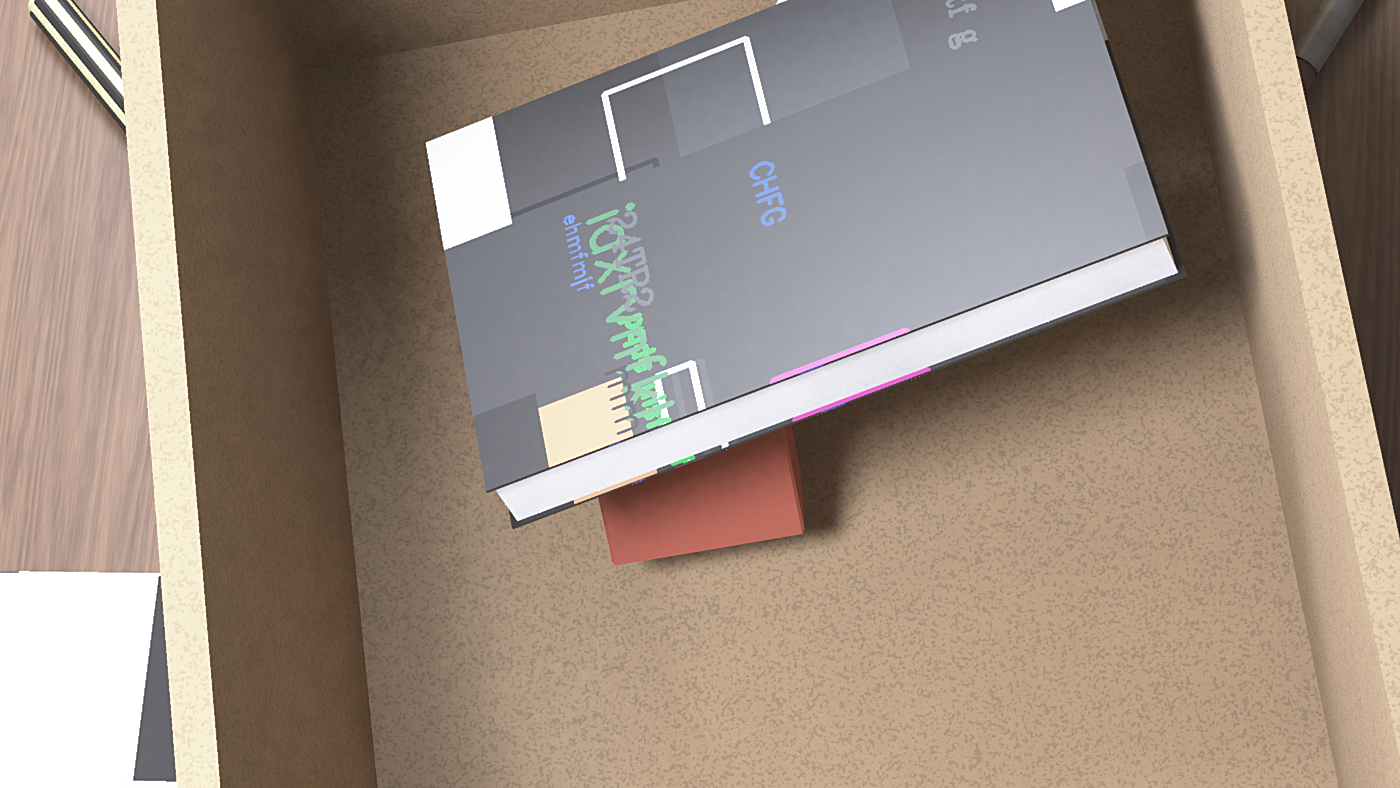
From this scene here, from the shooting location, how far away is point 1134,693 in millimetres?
1185

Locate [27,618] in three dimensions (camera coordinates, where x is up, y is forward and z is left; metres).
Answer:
(-0.069, 1.236, 0.206)

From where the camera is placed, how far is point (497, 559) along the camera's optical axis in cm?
122.9

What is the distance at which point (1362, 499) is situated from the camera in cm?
96.9

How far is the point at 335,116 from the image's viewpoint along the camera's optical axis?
4.259 ft

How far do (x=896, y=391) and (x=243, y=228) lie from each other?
0.705 ft

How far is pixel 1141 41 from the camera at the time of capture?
1.270m

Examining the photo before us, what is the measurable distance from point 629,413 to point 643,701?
128 mm

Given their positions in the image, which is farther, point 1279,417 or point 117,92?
point 117,92

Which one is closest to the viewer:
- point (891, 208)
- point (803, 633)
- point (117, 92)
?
point (891, 208)

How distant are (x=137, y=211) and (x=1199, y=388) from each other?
347mm

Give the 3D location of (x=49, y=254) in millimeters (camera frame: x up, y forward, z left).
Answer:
(45, 1296, 208)

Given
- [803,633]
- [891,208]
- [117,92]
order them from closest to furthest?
[891,208] → [803,633] → [117,92]

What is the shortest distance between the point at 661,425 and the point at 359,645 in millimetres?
160

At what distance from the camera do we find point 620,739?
1.201 meters

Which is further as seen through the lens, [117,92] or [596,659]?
[117,92]

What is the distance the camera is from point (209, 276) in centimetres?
107.9

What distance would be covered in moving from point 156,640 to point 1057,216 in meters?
0.318

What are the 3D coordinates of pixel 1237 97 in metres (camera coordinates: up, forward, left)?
(0.080, 1.096, -0.146)

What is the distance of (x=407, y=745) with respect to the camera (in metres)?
1.209

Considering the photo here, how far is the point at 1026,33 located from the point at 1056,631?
0.182m

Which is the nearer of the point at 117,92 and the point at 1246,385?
the point at 1246,385

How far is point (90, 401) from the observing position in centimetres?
127.3
